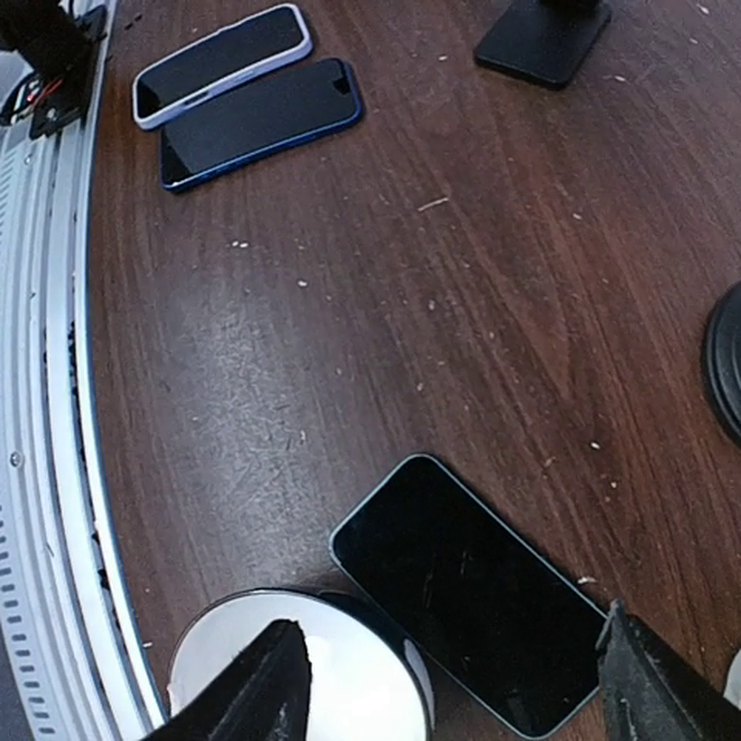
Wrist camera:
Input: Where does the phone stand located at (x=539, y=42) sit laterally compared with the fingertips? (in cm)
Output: Close to 6.4 centimeters to the right.
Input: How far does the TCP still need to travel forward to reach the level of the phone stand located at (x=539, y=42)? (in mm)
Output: Still 324 millimeters.
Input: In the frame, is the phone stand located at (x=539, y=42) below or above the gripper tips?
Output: The phone stand located at (x=539, y=42) appears above the gripper tips in the frame.
